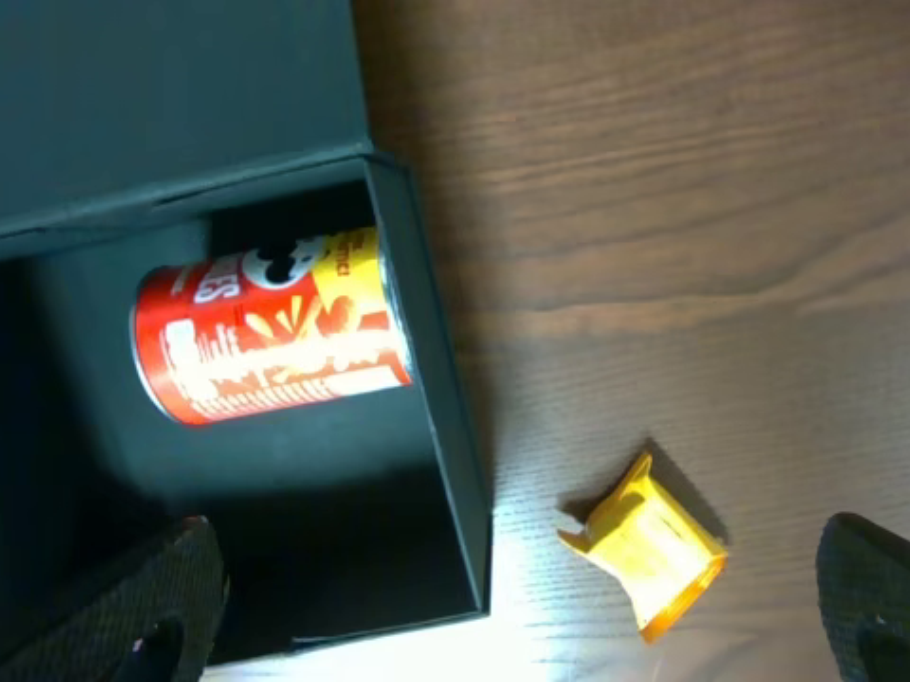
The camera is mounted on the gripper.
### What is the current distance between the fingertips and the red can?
~6.4 inches

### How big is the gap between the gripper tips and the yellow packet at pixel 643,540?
~8.6 inches

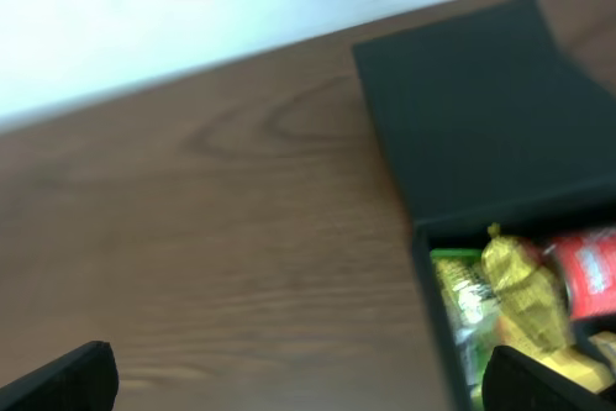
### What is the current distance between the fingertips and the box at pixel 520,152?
~12.1 inches

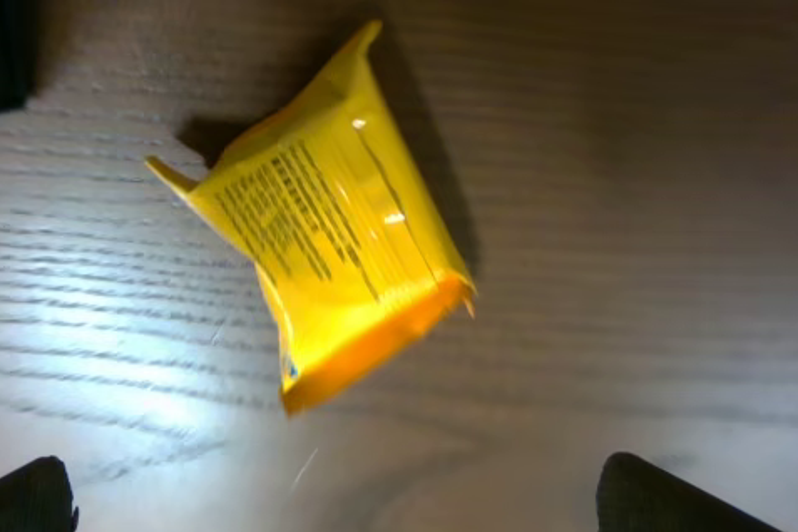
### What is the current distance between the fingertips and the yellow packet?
~2.4 inches

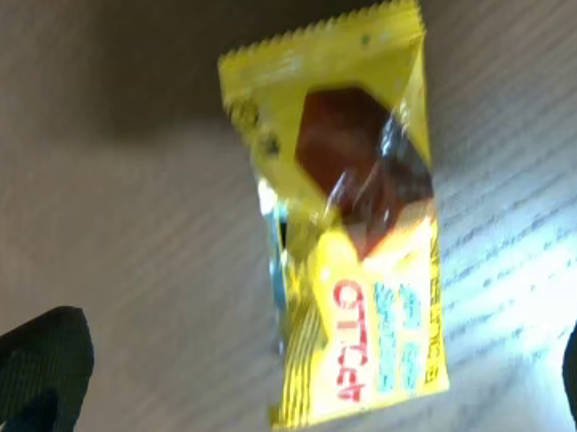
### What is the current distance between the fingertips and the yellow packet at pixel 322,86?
~2.3 inches

